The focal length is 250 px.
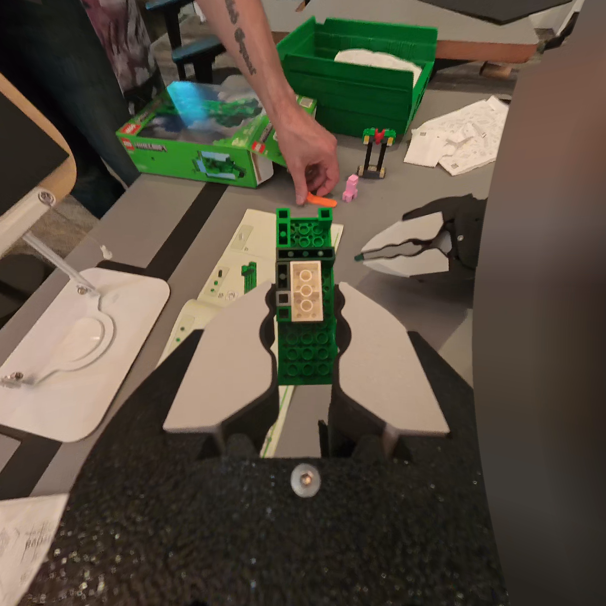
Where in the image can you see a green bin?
(357,82)

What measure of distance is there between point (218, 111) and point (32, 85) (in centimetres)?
37.7

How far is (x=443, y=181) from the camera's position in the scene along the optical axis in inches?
19.22

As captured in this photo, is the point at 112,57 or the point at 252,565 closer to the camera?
the point at 252,565

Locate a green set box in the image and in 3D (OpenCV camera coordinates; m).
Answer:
(196, 144), at (-0.186, -0.277, 0.444)

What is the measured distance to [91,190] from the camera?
2.410 feet

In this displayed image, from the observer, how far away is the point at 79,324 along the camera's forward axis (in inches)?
13.82

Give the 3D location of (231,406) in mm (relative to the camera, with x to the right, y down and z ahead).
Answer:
(-19, 27, 67)

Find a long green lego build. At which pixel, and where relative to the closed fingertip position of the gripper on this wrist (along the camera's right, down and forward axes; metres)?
(305, 347), offset (0.001, 0.032, -0.011)

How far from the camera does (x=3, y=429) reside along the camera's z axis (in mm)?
301

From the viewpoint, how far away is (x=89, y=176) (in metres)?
0.707

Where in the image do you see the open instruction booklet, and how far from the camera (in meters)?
[236,262], 0.409 meters

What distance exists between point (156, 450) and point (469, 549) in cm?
6.3

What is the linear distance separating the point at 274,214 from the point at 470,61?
635 mm

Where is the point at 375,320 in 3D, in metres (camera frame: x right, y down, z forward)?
(0.028, 0.007, 0.099)

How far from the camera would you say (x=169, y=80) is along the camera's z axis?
2216 mm

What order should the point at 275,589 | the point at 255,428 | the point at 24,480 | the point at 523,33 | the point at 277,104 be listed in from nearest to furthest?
the point at 275,589 < the point at 255,428 < the point at 24,480 < the point at 277,104 < the point at 523,33

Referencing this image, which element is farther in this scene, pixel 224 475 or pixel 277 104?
pixel 277 104

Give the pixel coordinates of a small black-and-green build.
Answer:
[377,151]

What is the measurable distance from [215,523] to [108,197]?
0.997 m

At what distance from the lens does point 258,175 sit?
476 millimetres

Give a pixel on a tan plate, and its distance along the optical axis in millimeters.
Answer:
[306, 292], 135 millimeters

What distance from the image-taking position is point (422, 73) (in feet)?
1.778
